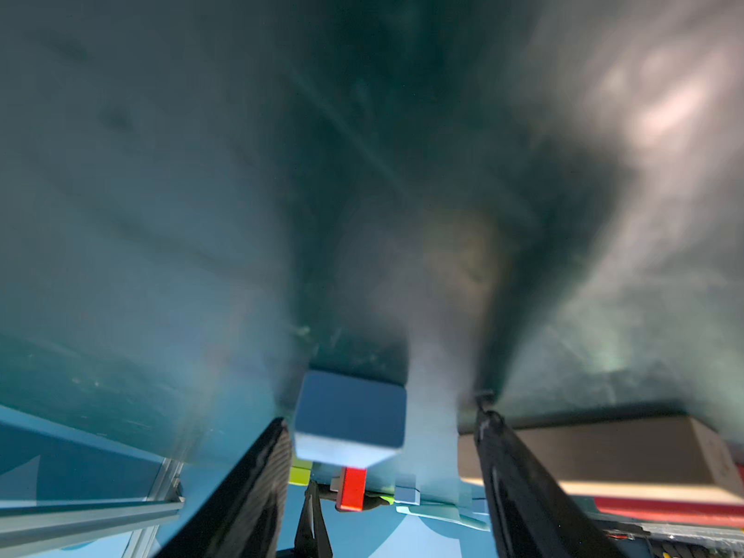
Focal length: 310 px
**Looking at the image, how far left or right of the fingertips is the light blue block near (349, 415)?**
0.5 inches left

